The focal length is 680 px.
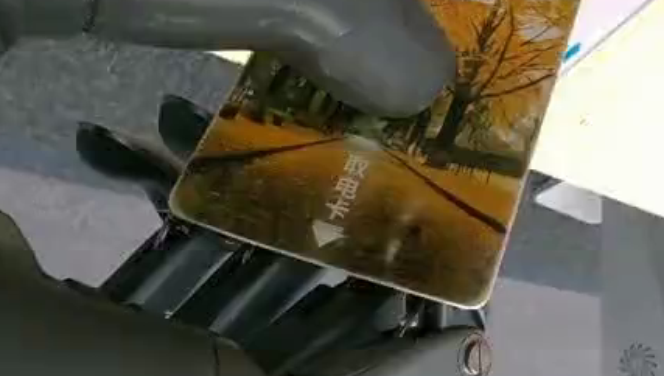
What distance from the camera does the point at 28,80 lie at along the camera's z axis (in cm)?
117.2

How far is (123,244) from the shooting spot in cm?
168.5

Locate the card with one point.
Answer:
(409, 193)

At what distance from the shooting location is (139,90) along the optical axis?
4.006ft

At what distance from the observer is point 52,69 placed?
1.16 meters

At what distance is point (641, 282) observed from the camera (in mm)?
1358
